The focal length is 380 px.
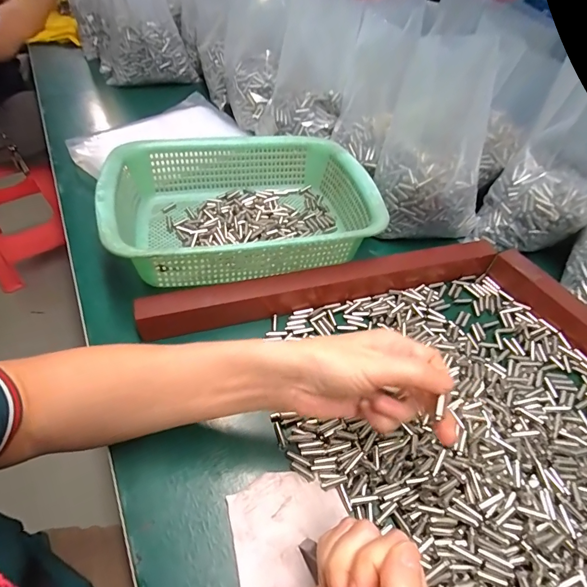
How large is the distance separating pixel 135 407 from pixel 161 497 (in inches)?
2.97

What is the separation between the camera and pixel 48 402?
0.821ft

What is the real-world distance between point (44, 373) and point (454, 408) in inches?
12.63

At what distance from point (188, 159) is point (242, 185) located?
0.081 m

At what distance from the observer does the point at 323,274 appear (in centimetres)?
40.2

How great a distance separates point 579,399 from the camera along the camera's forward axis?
35.7 centimetres

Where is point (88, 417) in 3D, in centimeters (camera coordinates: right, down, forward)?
(-14.2, 8.6, 26.3)

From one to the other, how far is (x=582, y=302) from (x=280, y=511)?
1.251 feet

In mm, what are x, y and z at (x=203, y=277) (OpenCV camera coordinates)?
(-94, -17, 396)

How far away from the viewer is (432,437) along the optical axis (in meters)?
0.314

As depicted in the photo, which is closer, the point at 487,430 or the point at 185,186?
the point at 487,430

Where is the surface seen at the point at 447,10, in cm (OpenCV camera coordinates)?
(21.1, -38.8, 51.9)

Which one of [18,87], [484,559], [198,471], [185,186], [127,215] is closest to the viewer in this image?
[484,559]

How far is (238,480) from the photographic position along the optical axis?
0.963ft

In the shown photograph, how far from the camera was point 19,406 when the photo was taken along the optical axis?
0.807 feet

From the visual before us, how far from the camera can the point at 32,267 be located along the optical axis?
4.695ft

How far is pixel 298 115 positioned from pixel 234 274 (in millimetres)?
286

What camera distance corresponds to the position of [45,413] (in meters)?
0.254

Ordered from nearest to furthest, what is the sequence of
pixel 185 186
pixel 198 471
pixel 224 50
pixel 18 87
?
1. pixel 198 471
2. pixel 185 186
3. pixel 224 50
4. pixel 18 87

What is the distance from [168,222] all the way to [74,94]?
501 mm

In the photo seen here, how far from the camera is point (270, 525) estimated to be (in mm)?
275

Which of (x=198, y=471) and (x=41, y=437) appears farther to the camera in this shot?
(x=198, y=471)

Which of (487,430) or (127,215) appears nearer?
(487,430)
